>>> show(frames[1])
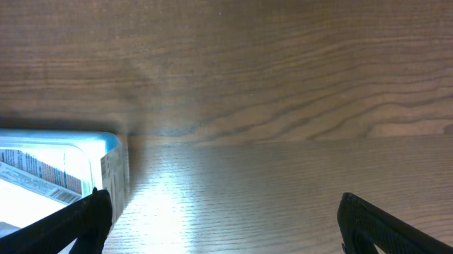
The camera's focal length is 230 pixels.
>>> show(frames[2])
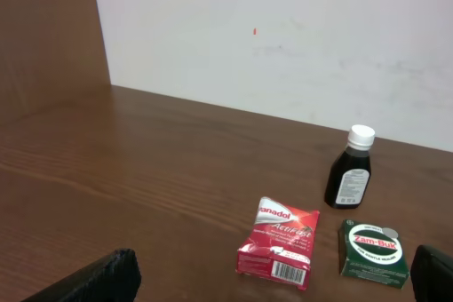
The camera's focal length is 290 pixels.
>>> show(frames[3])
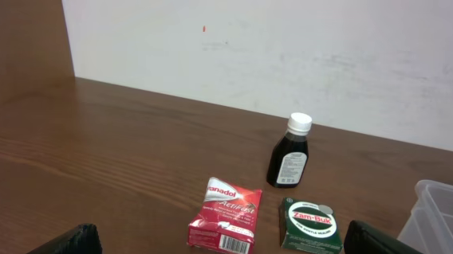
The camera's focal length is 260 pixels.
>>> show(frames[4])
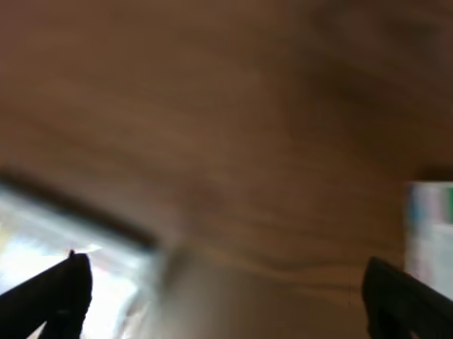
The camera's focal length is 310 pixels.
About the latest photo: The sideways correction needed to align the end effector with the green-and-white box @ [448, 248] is 19.3 centimeters right.
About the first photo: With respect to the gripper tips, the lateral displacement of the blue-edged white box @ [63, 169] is 17.8 centimeters left.
